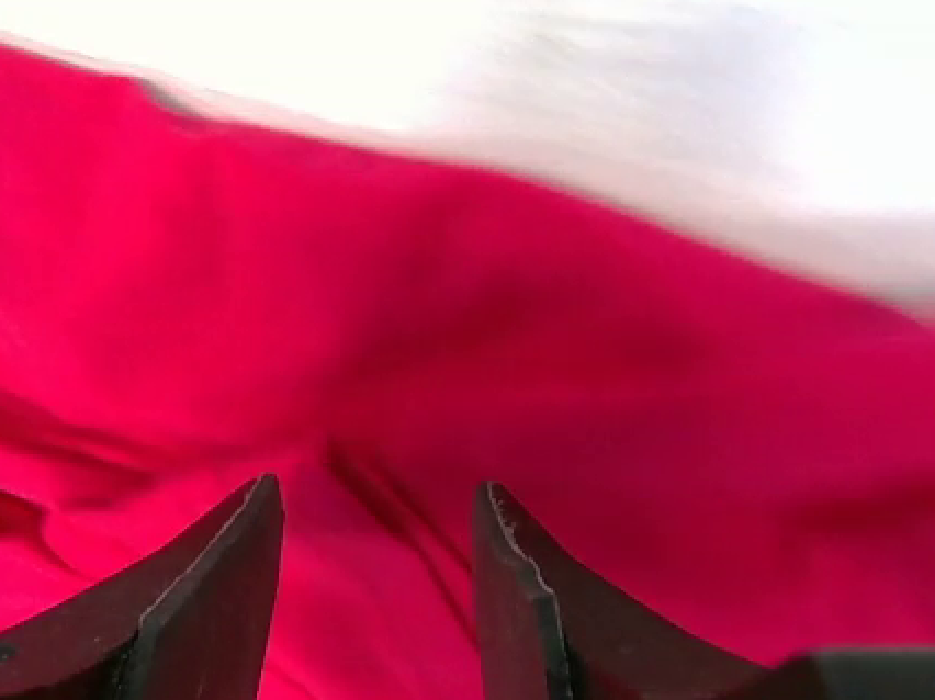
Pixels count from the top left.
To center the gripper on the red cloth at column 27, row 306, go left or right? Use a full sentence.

For alignment with the red cloth at column 27, row 306, the direction of travel is left.

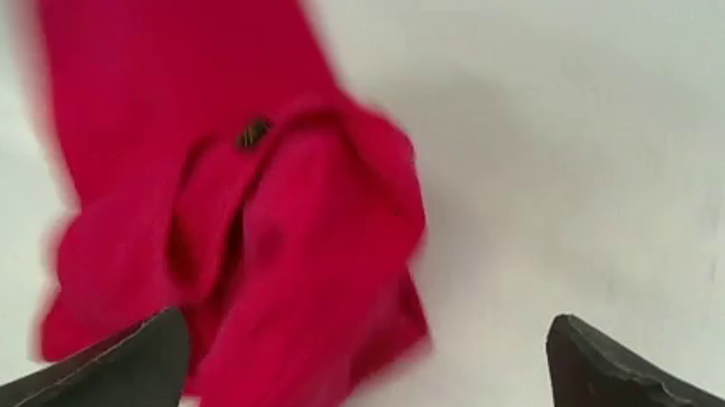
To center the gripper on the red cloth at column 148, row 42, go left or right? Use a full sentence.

For alignment with the red cloth at column 148, row 42, the direction of travel is left.

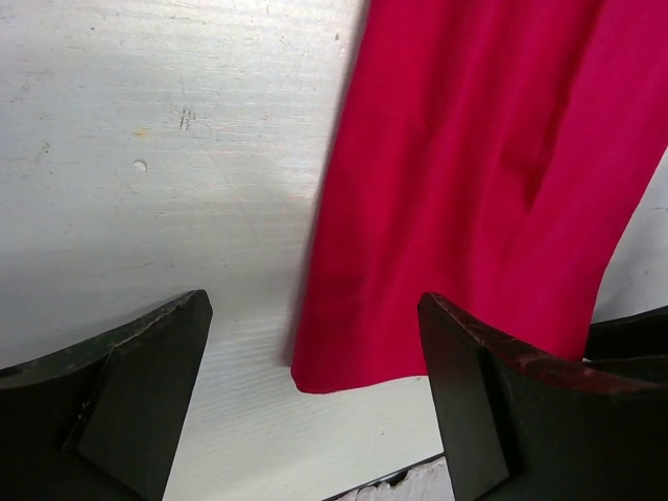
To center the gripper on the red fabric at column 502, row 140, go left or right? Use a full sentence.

For alignment with the red fabric at column 502, row 140, the direction of travel is right.

